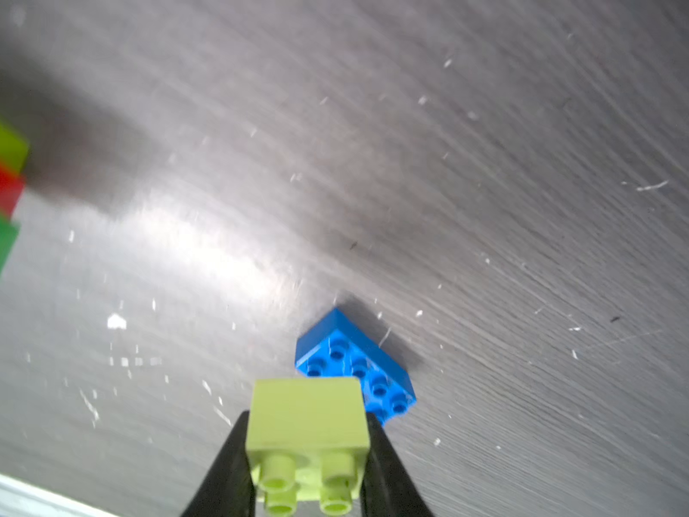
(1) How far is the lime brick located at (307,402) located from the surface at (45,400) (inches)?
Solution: That's roughly 8.6 in.
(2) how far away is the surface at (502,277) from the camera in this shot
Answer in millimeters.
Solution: Around 159 mm.
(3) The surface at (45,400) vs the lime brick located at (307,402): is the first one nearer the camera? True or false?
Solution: false
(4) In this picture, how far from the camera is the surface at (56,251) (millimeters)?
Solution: Estimated at 136 mm.
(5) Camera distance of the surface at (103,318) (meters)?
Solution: Roughly 0.154 m.
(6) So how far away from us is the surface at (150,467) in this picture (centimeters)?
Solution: Maybe 20.7 cm.
